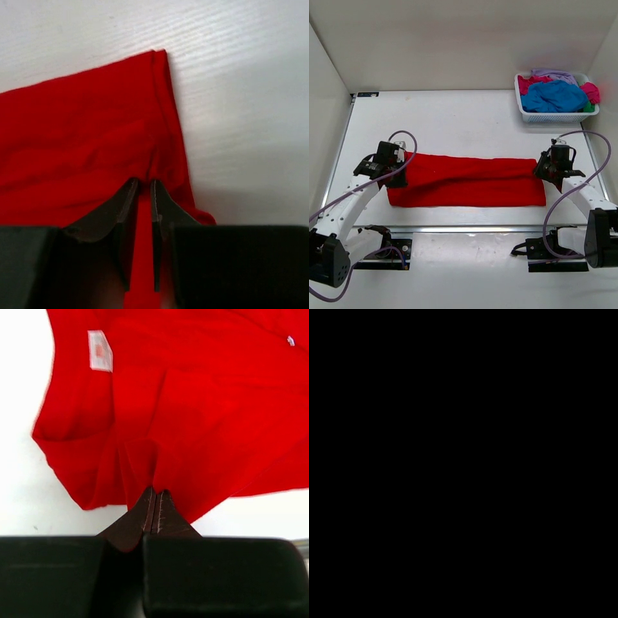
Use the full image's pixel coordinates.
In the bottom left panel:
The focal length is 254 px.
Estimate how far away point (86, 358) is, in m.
0.19
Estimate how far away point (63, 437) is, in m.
0.21
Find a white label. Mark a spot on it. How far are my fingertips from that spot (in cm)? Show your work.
Where the fingertips would meet: at (158, 494), depth ≈ 14.9 cm
White label: at (100, 351), depth ≈ 19.1 cm
Ahead = object depth − fingertip depth = 19.1 − 14.9 = 4.2 cm
Right of the fingertips ≈ -4.5 cm
Down from the fingertips ≈ -10.4 cm
Distance = √(ahead² + right² + down²) = √(4.2² + (-4.5)² + (-10.4)²) = 12.1 cm
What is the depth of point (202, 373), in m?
0.21
